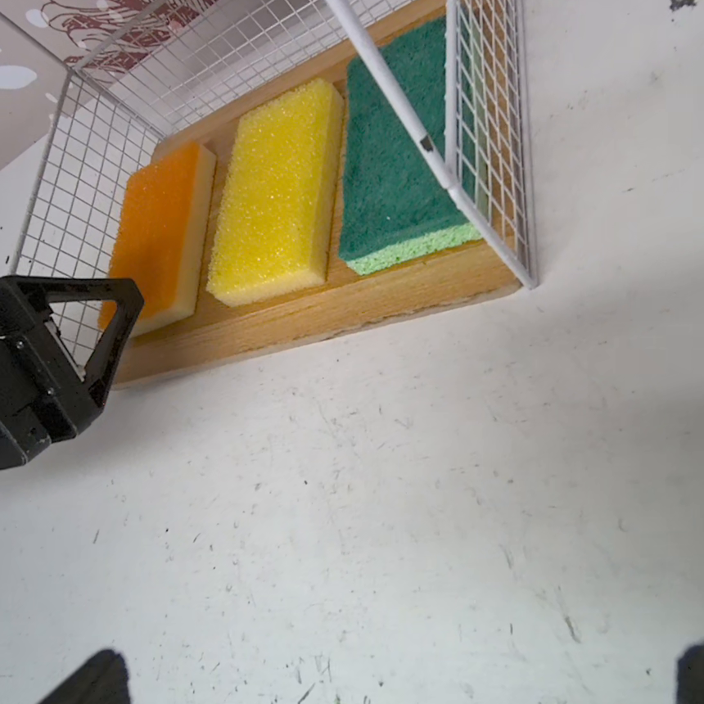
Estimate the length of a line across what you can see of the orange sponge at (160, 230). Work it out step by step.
Physical span ≈ 11.9 cm
Endpoints: (146, 331), (171, 153)
Span in the image = √((171 − 146)² + (331 − 153)²) = 180 px
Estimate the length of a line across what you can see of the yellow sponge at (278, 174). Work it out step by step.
Physical span ≈ 12.0 cm
Endpoints: (264, 298), (288, 92)
Span in the image = √((288 − 264)² + (298 − 92)²) = 207 px
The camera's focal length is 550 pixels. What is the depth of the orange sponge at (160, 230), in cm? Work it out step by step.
Distance = focal length × physical span / span in the image = 550 × 11.9 / 180 = 36.4 cm
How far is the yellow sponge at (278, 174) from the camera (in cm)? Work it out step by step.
Distance = focal length × physical span / span in the image = 550 × 12.0 / 207 = 31.9 cm
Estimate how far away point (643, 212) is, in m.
0.226
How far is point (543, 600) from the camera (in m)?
0.202
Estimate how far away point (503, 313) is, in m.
0.246
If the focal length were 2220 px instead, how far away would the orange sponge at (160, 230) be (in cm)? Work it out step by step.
Distance = focal length × physical span / span in the image = 2220 × 11.9 / 180 = 146.8 cm
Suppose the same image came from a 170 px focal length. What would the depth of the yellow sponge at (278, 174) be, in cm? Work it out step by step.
Distance = focal length × physical span / span in the image = 170 × 12.0 / 207 = 9.9 cm
